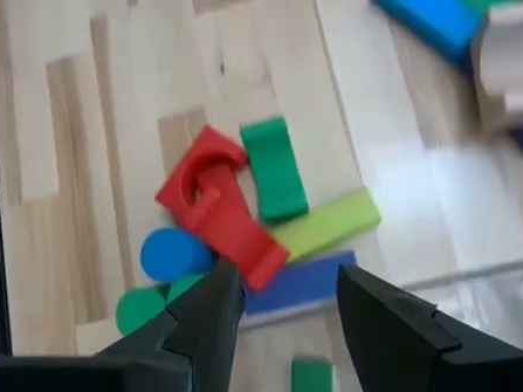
1. how far is the hand from the red arch at (214, 199) at the finger tips
In centimetres, please.
12.0
